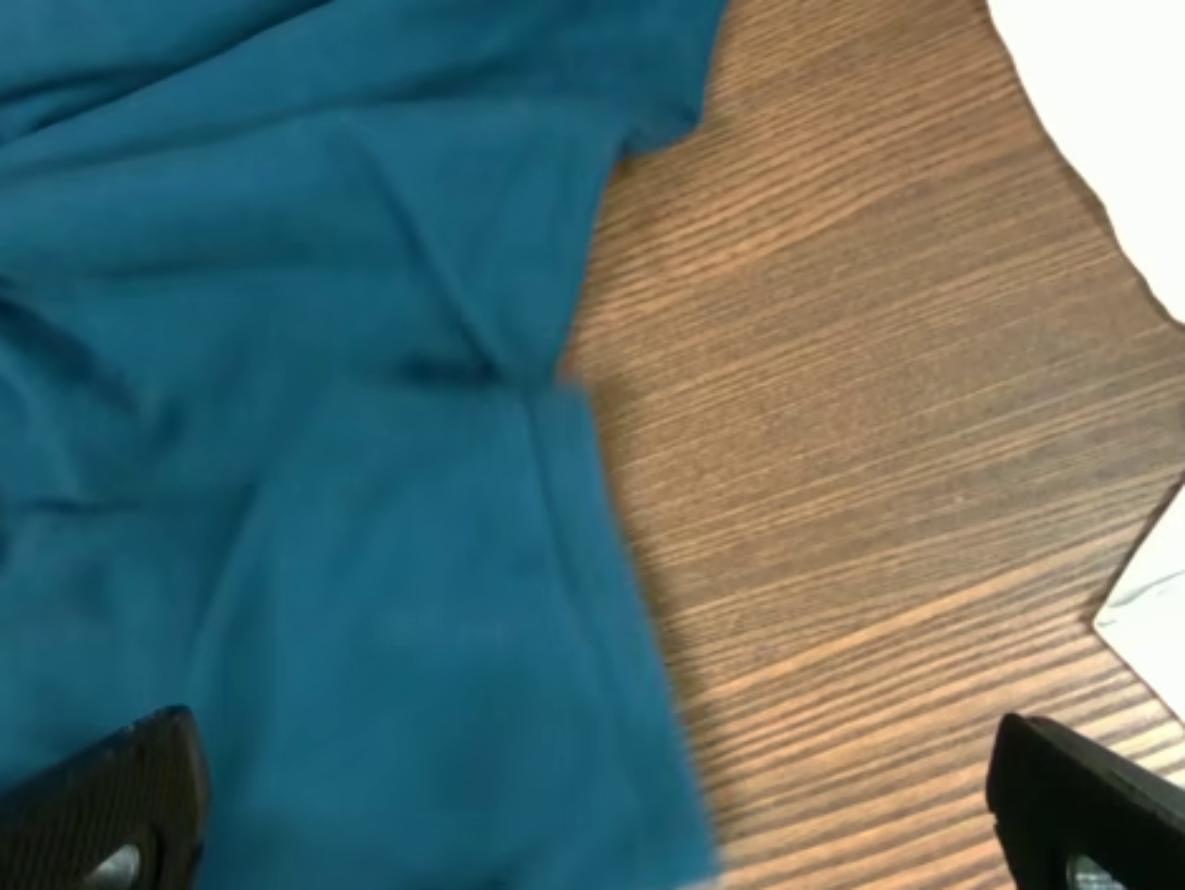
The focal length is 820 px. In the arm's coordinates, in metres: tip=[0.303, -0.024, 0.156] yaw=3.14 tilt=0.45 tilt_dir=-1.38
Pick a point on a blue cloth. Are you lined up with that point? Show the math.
Blue cloth: at (210, 465)
Where the gripper would land: (666, 567)
Gap right in the picture ≈ -0.157 m
Gap up in the picture ≈ 0.031 m
Picture right, in the arm's axes = (cos(yaw), sin(yaw)) = (cos(3.14), sin(3.14)) = (-1.000, 0.002)
Picture up, in the arm's axes = (-sin(yaw), cos(yaw)) = (-0.002, -1.000)
Move = gap right × picture right + gap up × picture up = -0.157 × (-1.000, 0.002) + 0.031 × (-0.002, -1.000) = (0.157, -0.031) m
New position = tip + move = (0.303, -0.024) + (0.157, -0.031) = (0.460, -0.055) m
Distance to move = √(0.157² + (-0.031)²) = 0.160 m
Lined up (within 0.02 m)? 0.160 ≥ 0.02, so no
